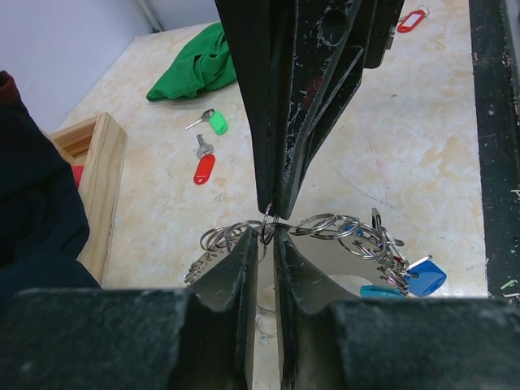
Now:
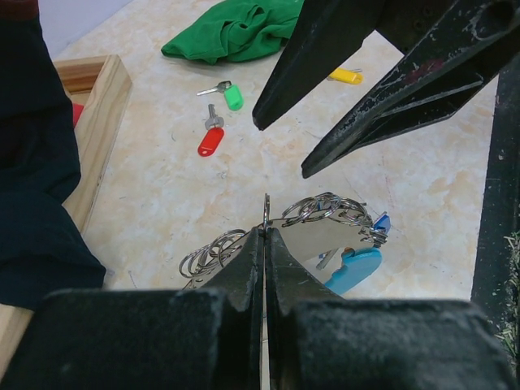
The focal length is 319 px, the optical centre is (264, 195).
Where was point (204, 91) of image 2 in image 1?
[191, 124]
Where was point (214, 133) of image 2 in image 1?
[206, 160]
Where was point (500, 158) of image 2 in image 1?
[491, 113]
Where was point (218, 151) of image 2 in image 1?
[213, 176]
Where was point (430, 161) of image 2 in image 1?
[417, 134]
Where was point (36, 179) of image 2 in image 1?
[50, 241]
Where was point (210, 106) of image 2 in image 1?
[199, 136]
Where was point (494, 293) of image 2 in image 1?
[513, 251]
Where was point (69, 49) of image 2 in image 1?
[68, 118]
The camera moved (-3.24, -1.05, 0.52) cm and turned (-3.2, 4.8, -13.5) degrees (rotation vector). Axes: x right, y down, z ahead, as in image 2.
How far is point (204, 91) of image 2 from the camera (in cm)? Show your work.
Same point in image 1: (191, 124)
Lens distortion: small
Corrected for the turn = (191, 124) rotated by (3.2, -4.8, 13.5) degrees = (183, 85)
Shift in x = 183 - 204 = -21 px
Pixels from centre = 183 - 264 = -81 px
Depth = (focal length * move right - pixels from centre * move ahead) / shift = (319 * (-3.24) - (-81) * 0.52) / (-21) = (-1033.56 - (-42.12)) / (-21) = -991.44 / (-21) = 47.2 cm
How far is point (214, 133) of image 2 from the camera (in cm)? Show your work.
Same point in image 1: (206, 160)
Lens distortion: small
Corrected for the turn = (206, 160) rotated by (3.2, -4.8, 13.5) degrees = (190, 125)
Shift in x = 190 - 214 = -24 px
Pixels from centre = 190 - 264 = -74 px
Depth = (focal length * move right - pixels from centre * move ahead) / shift = (319 * (-3.24) - (-74) * 0.52) / (-24) = (-1033.56 - (-38.48)) / (-24) = -995.08 / (-24) = 41.5 cm
